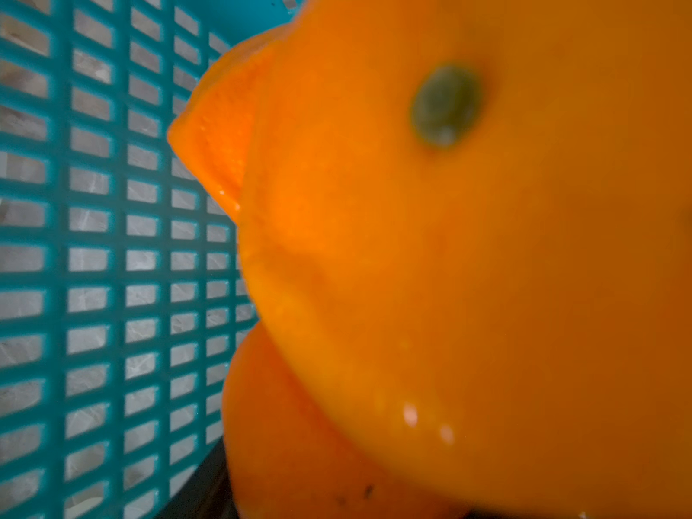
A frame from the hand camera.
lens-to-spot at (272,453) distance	5.8 cm
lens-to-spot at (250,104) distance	7.2 cm
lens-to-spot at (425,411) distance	5.5 cm
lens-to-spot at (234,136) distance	7.3 cm
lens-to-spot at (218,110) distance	7.2 cm
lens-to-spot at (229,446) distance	6.3 cm
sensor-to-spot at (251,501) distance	5.8 cm
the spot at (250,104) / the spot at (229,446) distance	7.4 cm
